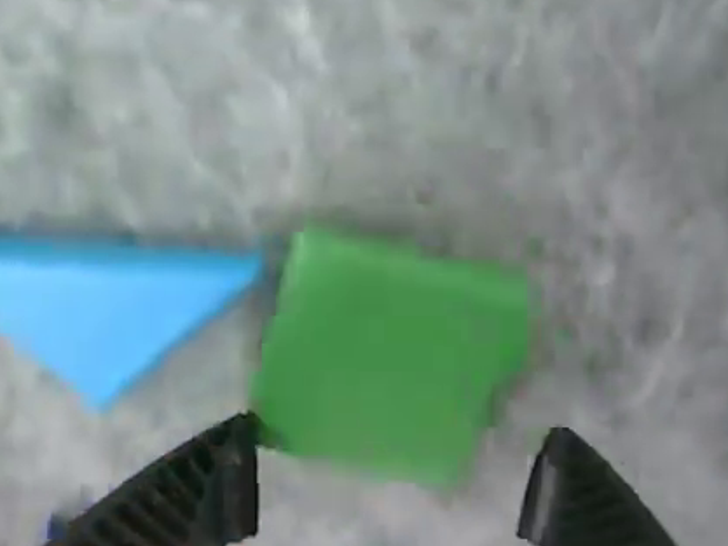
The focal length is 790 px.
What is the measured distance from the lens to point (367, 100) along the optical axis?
109mm

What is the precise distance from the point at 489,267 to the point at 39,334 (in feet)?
0.214

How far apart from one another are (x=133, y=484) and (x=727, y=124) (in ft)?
0.306

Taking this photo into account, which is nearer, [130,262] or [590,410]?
[130,262]

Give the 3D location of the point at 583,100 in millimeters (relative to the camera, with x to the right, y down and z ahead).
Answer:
(29, -23, 112)

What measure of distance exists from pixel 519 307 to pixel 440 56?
0.118ft

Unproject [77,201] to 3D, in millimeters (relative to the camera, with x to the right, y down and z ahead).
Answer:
(-41, -10, 111)

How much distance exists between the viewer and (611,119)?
113 millimetres

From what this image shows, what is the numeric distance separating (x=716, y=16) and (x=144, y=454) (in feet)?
0.342

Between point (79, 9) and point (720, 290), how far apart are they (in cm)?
9.9

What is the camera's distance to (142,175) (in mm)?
110

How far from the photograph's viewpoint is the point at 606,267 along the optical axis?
4.72 inches

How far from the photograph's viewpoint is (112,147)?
0.357 feet

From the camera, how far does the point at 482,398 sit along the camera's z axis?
4.65 inches

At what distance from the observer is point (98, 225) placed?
11.2cm

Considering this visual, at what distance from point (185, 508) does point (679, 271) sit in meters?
0.078

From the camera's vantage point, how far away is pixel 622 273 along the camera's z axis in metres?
0.120

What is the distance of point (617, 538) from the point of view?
96 mm

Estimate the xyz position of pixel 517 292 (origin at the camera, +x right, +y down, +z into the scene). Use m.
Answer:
(0.021, 0.003, 0.112)
